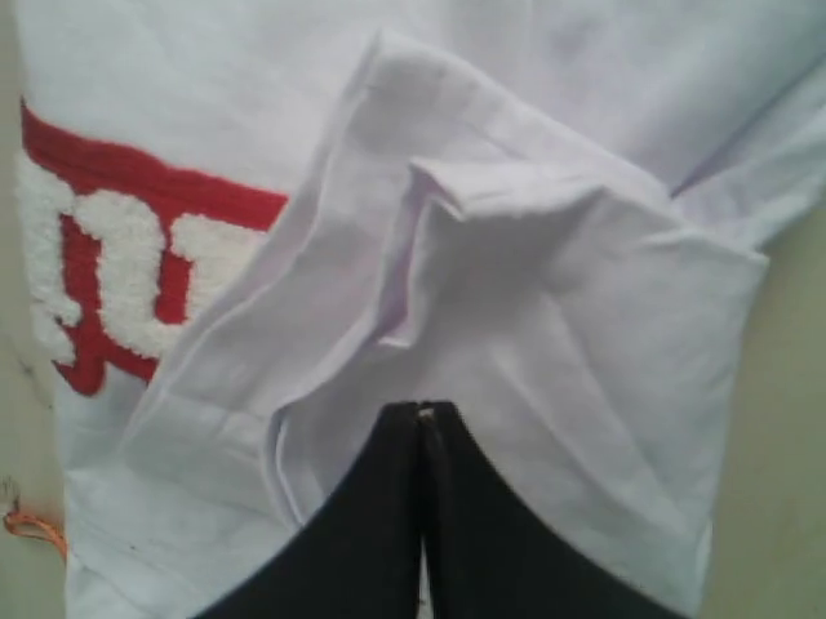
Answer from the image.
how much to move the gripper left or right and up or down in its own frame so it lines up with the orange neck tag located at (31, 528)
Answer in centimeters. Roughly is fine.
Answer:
18 cm to the left; 14 cm down
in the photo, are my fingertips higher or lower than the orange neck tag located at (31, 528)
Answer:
higher
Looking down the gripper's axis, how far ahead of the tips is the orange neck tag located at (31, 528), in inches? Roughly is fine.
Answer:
5 in
